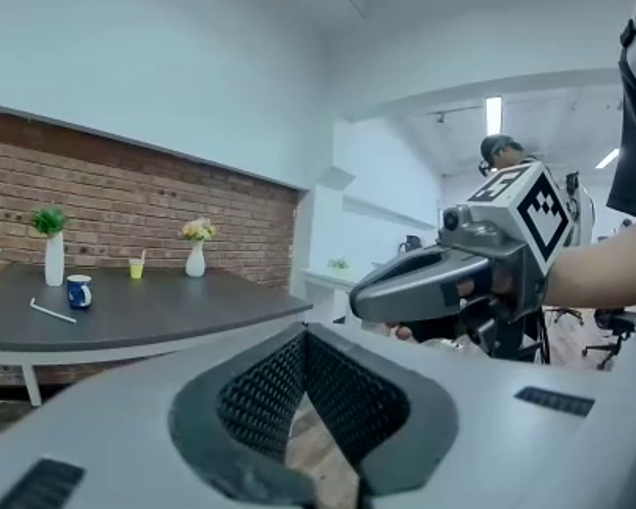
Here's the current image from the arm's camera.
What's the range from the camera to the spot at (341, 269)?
Its depth is about 2.175 m.
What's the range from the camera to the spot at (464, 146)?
Its depth is about 3.943 m.
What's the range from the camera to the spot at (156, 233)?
Its depth is about 1.196 m.
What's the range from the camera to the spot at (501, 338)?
Its depth is about 0.180 m.
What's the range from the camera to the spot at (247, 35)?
Its depth is about 1.227 m.
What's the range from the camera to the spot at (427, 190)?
Its depth is about 4.783 m.
